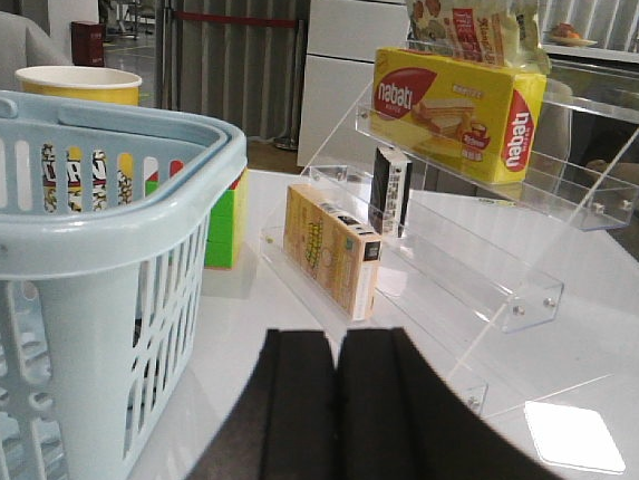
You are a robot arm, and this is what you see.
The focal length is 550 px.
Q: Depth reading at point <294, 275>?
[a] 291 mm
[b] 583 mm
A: b
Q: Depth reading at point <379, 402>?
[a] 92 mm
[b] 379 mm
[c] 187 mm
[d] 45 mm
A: a
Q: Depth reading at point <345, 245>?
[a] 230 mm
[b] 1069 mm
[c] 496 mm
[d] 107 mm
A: c
